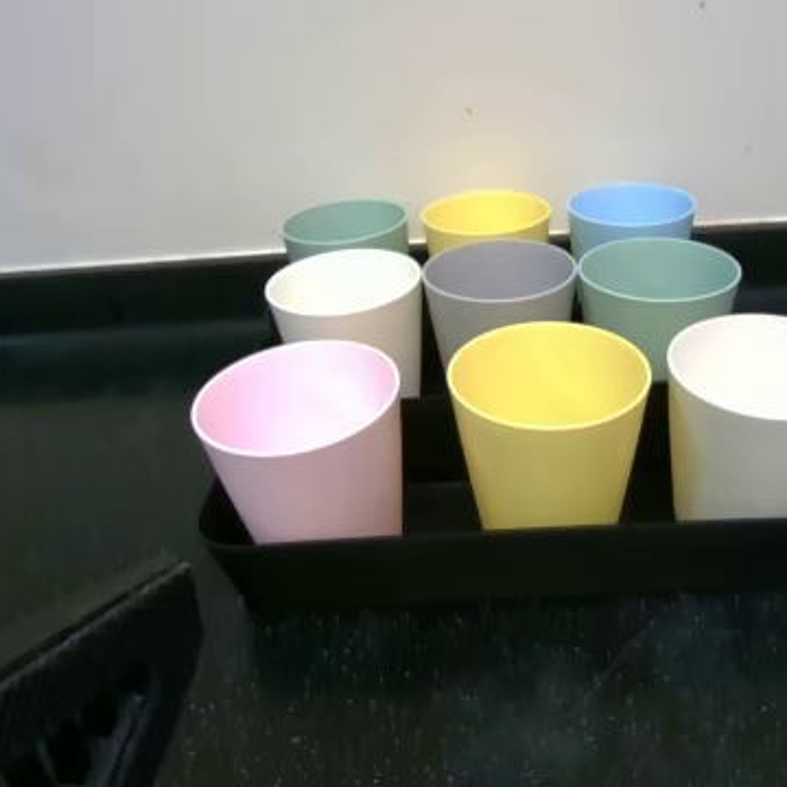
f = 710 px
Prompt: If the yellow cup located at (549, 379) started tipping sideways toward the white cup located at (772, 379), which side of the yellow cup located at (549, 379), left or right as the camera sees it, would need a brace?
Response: right

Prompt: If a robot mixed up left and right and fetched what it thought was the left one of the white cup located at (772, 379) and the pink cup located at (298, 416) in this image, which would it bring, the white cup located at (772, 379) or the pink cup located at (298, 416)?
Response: the white cup

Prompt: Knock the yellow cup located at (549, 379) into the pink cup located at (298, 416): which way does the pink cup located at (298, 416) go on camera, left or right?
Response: left

